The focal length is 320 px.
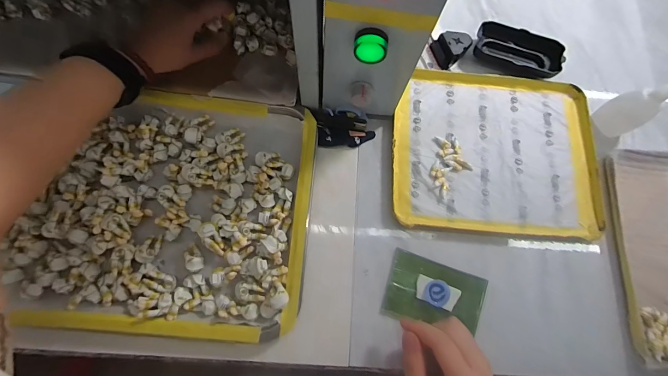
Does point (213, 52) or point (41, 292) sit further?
point (213, 52)

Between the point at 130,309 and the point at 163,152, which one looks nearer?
the point at 130,309

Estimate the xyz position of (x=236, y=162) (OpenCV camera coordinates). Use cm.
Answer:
(-11.0, -2.9, 36.4)

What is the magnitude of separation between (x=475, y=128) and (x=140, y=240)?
1.341 ft

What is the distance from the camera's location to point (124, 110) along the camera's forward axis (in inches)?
15.38

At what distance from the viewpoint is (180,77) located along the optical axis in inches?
14.91

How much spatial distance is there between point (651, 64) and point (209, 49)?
573 mm

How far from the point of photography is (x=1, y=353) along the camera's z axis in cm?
19.9

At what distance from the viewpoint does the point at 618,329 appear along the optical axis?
0.349 metres

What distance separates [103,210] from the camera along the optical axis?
12.99 inches

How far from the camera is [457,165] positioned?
385mm

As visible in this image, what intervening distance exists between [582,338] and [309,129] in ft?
1.242

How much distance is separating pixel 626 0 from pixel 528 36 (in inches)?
7.69

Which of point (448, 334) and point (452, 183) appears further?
point (452, 183)

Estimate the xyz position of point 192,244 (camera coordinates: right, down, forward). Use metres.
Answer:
(-0.153, 0.061, 0.350)

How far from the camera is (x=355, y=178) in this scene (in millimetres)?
386

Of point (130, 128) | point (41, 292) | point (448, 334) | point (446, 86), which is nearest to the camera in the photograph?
point (448, 334)

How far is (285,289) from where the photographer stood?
1.061 ft

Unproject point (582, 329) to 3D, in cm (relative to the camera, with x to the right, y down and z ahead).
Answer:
(27.2, 15.4, 35.4)

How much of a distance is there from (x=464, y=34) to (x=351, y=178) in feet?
0.776

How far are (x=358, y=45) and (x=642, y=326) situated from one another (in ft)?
1.349

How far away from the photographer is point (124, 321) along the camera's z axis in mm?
307

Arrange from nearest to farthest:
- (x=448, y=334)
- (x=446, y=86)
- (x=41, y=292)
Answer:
1. (x=448, y=334)
2. (x=41, y=292)
3. (x=446, y=86)
